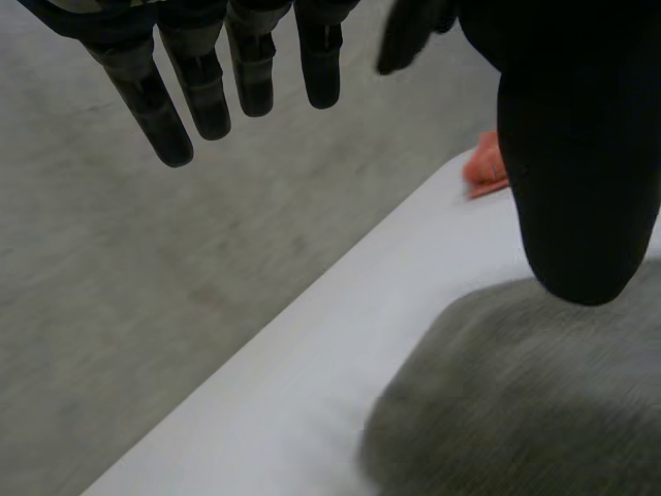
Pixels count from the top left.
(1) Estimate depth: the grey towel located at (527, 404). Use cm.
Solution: about 23.8 centimetres
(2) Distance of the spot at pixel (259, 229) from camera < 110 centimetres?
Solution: yes
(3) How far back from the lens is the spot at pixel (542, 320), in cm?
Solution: about 28.8 centimetres
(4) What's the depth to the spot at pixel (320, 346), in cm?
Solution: about 47.9 centimetres
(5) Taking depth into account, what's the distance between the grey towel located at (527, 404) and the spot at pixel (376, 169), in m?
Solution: about 0.651 metres
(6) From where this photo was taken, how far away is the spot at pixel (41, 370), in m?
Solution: about 0.540 metres
